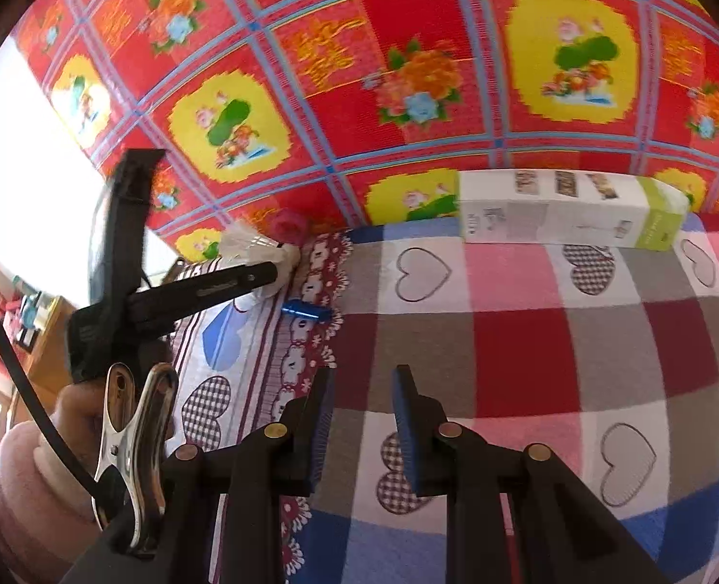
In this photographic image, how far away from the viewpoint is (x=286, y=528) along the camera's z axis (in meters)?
0.161

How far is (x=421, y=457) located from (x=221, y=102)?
0.274 meters

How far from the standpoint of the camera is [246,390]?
0.244 metres

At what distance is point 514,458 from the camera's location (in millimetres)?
64

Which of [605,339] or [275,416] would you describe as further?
[275,416]

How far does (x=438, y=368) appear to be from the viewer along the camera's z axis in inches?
7.78

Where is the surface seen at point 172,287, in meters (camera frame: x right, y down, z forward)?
(-0.097, -0.003, 0.133)

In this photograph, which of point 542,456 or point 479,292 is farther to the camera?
point 479,292

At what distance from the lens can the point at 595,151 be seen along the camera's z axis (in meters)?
0.173

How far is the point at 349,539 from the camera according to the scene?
14.6cm

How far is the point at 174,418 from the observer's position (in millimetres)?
253

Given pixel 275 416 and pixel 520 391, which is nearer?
pixel 520 391

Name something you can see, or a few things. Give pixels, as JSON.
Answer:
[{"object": "pink sleeve", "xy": [28, 485]}]

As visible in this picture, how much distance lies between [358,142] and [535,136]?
14.8 cm

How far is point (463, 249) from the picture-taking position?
0.807 ft

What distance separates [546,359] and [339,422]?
15.3 cm

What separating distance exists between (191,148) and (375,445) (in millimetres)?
307

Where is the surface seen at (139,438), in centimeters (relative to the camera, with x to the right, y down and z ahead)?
(-5.0, 3.3, 4.8)
